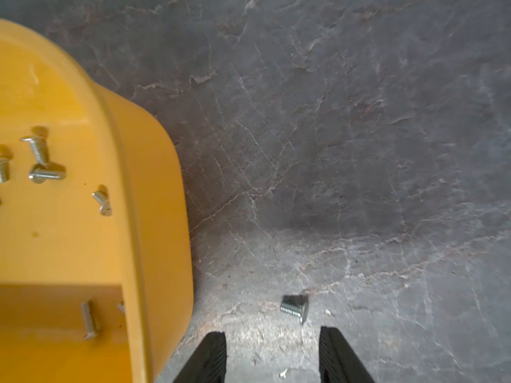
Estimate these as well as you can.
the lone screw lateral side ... right
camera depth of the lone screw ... 14.5 centimetres
